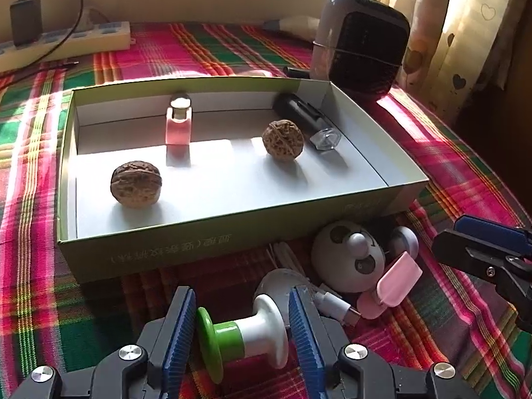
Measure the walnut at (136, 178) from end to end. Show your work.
Physical size ≈ 2.7 cm
Edge pixels: (136, 160), (136, 208)
Size in the image = 208 - 160 = 48 px
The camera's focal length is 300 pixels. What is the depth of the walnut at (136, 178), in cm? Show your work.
Distance = focal length * physical size / size in the image = 300 * 2.7 / 48 = 16.9 cm
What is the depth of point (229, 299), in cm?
14.9
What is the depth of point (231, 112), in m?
0.259
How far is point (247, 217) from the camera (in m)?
0.142
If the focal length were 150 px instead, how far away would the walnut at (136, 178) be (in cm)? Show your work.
Distance = focal length * physical size / size in the image = 150 * 2.7 / 48 = 8.4 cm
